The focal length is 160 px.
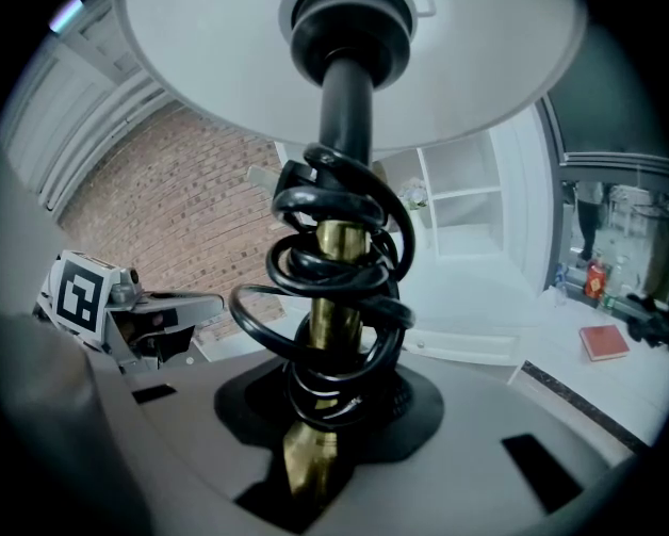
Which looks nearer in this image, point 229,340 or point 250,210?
point 250,210

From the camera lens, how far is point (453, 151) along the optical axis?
0.533 m

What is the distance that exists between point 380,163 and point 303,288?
4.857ft

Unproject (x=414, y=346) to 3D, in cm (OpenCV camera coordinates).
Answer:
(23.6, 23.3, 41.9)

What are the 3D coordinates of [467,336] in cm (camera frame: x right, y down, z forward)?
(32.7, 17.0, 31.4)

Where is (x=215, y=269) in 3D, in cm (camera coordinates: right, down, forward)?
(-92.2, 1.1, 108.8)

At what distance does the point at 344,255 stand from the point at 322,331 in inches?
1.51

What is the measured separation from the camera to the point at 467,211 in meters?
0.656

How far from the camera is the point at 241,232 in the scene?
3.542ft

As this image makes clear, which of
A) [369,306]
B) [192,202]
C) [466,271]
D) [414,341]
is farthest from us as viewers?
[192,202]

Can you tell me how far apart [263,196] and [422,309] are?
1.184 m

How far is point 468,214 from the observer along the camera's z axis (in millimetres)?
656

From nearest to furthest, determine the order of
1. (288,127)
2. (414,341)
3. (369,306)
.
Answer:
(369,306) → (288,127) → (414,341)

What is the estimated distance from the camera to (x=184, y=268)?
100.9 centimetres

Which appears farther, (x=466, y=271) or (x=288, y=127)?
(x=466, y=271)

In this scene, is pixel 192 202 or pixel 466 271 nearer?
pixel 466 271

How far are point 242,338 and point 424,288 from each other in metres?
1.454

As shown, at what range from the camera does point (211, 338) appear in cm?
120.1

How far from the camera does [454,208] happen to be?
0.685 metres

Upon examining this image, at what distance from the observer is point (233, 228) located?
3.468 feet

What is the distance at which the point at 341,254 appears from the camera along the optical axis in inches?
2.91

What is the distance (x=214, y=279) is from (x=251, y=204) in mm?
660

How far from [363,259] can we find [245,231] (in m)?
1.241
